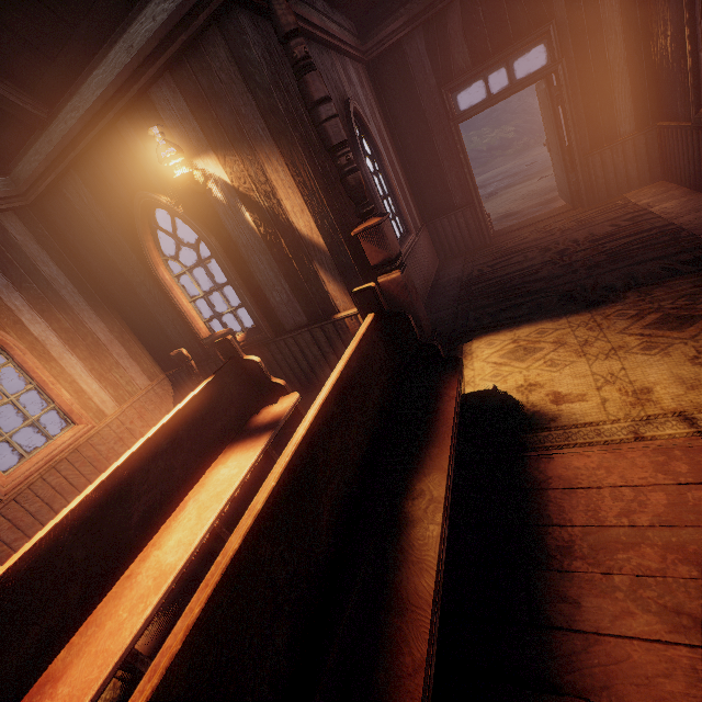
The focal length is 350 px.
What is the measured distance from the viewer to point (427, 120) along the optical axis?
6.29 meters

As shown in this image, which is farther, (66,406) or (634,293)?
(66,406)

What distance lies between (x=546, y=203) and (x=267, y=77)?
10.9 m

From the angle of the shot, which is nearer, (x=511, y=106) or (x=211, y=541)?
(x=211, y=541)

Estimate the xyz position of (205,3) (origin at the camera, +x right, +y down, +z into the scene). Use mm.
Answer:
(-1232, -2942, 2975)

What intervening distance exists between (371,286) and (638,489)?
82.7 inches

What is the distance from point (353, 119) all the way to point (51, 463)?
585 cm

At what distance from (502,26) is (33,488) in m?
9.06

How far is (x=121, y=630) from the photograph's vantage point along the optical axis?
199 centimetres

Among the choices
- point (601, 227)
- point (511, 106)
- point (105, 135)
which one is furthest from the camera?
point (511, 106)

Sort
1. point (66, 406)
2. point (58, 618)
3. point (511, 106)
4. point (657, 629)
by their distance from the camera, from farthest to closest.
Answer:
point (511, 106)
point (66, 406)
point (58, 618)
point (657, 629)

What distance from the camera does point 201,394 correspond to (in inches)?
128

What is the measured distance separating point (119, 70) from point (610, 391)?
17.1ft

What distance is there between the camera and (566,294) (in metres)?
3.91

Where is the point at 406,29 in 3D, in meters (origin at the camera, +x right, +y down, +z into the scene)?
(0.89, -5.20, 5.66)

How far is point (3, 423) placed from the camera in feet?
80.8

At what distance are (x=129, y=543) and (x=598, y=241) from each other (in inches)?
239

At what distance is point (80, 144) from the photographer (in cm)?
402

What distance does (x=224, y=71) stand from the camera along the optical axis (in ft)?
10.7

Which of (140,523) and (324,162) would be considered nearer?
(140,523)

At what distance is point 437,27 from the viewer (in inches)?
221

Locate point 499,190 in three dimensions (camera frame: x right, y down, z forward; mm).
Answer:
(7165, -7747, 16922)

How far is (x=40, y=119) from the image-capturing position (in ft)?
13.0
